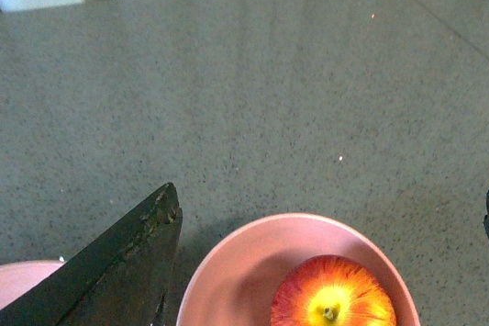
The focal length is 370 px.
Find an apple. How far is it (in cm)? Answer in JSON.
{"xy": [332, 301], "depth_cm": 18.8}
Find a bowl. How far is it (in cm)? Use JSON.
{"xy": [230, 272], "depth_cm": 22.9}
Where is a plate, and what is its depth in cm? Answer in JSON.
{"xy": [23, 275], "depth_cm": 21.6}
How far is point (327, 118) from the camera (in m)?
0.382
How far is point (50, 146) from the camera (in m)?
0.310
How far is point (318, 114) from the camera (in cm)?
38.4
